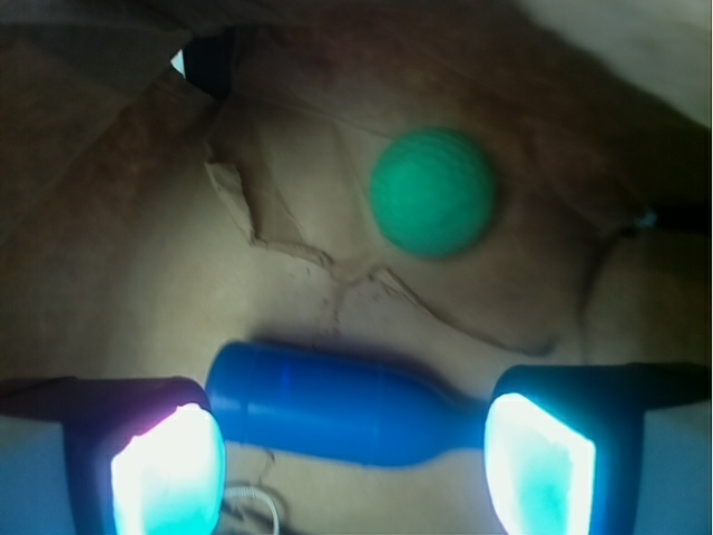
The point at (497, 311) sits 13.0 centimetres from the camera.
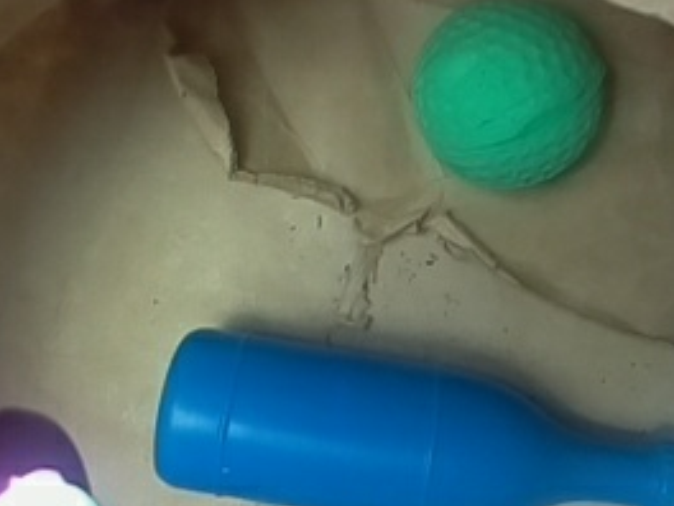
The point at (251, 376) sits 17.5 centimetres from the camera.
